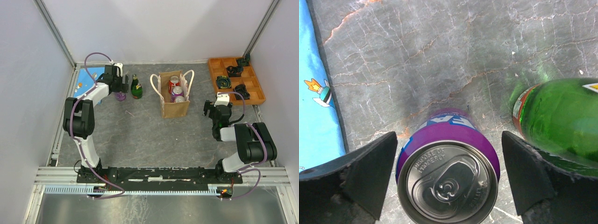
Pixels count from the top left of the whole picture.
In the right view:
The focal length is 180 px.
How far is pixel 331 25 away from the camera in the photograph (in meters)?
0.193

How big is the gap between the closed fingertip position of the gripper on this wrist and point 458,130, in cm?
4.7

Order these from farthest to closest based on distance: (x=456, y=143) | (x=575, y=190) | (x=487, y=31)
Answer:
(x=487, y=31) > (x=456, y=143) > (x=575, y=190)

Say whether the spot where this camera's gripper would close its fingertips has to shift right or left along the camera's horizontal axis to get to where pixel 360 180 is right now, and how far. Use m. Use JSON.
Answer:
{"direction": "left", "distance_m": 0.042}

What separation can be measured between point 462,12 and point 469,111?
0.105 m

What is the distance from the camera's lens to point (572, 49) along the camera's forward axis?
19.6 centimetres

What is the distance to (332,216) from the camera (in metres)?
0.070

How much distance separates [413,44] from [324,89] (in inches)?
4.13

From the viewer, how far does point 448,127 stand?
0.345ft

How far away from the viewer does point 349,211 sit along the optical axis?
0.260 feet

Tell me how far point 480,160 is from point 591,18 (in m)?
0.207

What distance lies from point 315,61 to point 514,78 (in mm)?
212

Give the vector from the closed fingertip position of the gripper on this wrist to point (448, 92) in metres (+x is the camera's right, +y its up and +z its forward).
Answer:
(-0.001, 0.041, 0.053)

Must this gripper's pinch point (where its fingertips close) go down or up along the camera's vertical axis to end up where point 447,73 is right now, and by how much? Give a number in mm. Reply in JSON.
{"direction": "up", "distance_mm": 61}

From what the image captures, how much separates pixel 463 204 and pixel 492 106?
0.415 ft

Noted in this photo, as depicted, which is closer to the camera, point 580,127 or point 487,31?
point 580,127

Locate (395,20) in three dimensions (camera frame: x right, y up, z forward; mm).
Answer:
(-59, 98, 193)

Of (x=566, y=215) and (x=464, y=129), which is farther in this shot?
(x=464, y=129)

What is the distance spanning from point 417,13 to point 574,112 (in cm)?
17.3

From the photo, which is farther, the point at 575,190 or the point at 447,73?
the point at 447,73

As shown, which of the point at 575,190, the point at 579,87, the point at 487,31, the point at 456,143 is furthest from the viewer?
the point at 487,31

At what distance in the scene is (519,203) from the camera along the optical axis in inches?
4.39

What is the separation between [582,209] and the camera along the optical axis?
6.0 cm

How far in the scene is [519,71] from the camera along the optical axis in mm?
199

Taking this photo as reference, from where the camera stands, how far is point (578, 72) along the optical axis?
7.85 inches

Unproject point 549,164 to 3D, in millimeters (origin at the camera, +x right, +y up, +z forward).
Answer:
(44, -24, 81)

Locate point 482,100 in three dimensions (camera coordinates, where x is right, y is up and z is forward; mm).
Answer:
(34, 13, 204)
